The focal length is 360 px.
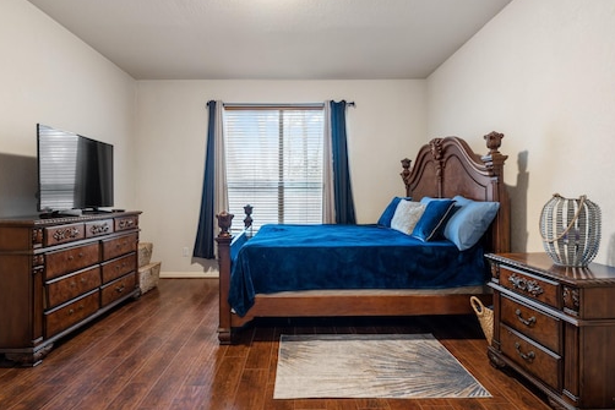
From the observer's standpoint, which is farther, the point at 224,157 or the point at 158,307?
the point at 224,157

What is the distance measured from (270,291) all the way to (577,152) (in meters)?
2.23

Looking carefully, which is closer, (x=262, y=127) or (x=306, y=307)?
(x=306, y=307)

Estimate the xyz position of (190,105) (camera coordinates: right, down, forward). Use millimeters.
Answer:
(-1571, -1328, 4773)

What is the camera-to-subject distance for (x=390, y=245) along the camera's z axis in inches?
109

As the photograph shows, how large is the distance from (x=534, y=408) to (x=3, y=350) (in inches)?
124

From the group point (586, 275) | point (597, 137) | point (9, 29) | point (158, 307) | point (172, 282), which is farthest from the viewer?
point (172, 282)

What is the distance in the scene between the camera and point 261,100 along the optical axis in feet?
15.8

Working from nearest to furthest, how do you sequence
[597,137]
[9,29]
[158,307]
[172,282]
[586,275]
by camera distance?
[586,275] → [597,137] → [9,29] → [158,307] → [172,282]

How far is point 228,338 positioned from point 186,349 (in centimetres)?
30

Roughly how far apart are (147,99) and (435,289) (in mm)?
4245

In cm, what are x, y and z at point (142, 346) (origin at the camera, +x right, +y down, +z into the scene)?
(-121, 104, 260)

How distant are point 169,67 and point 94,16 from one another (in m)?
1.25

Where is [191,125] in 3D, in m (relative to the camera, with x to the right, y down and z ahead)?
(-1.56, -1.07, 4.78)

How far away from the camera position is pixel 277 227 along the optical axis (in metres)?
3.99

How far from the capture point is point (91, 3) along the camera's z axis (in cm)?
285

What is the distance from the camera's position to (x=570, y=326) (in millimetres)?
1705

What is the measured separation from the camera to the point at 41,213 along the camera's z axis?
2.69 metres

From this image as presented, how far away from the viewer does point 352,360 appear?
94.6 inches

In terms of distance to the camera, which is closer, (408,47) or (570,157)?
(570,157)

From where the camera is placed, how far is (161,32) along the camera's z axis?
11.0 ft

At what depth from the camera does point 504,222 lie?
9.16 feet

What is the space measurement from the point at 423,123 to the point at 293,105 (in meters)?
1.78
